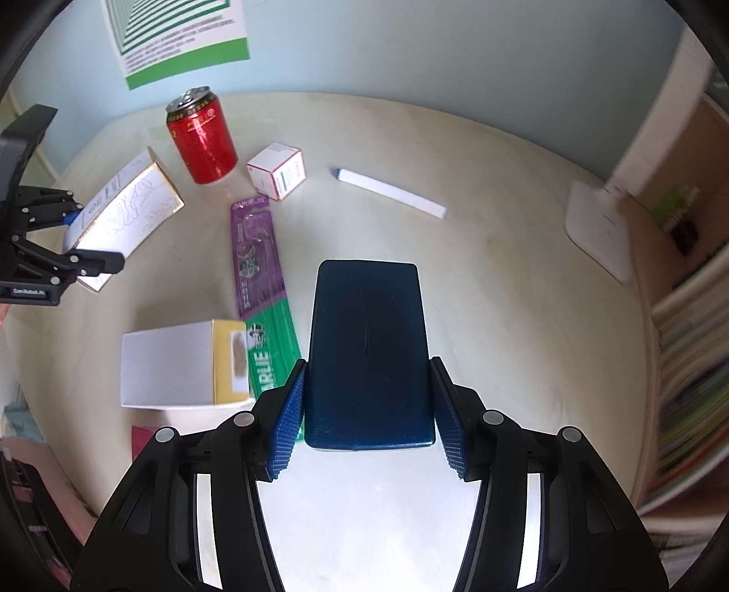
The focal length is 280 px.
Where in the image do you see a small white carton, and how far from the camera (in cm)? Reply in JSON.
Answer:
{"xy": [277, 171], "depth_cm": 23.3}

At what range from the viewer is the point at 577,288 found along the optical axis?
8.98 inches

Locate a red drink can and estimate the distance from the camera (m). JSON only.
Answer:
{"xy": [202, 137], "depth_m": 0.221}

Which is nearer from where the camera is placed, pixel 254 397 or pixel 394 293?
pixel 394 293

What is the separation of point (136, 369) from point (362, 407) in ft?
0.57

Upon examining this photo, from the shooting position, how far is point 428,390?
4.14 inches

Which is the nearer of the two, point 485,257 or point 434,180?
point 485,257

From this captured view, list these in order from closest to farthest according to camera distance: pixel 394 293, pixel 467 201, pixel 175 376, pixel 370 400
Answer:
pixel 370 400
pixel 394 293
pixel 175 376
pixel 467 201

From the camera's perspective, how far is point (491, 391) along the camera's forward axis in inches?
7.33

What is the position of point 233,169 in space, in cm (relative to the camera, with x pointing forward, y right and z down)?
(28.9, -16.5, -15.6)

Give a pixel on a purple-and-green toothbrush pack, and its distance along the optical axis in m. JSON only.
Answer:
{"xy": [259, 282], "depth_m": 0.215}

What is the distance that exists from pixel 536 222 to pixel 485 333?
0.520ft

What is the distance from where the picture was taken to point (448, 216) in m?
0.26

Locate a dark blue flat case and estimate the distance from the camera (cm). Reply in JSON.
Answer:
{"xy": [368, 350], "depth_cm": 11.4}

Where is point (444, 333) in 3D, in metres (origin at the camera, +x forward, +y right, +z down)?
(0.206, 0.058, 0.028)

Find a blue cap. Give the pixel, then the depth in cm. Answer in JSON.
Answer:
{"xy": [336, 175], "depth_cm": 28.2}

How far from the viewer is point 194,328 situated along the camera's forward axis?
16.5cm

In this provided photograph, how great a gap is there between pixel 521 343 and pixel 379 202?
0.605 ft

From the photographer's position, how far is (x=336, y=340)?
116 mm

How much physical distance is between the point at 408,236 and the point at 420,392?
0.17 metres

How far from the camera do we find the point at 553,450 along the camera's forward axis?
0.203 ft

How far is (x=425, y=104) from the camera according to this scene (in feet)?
1.19
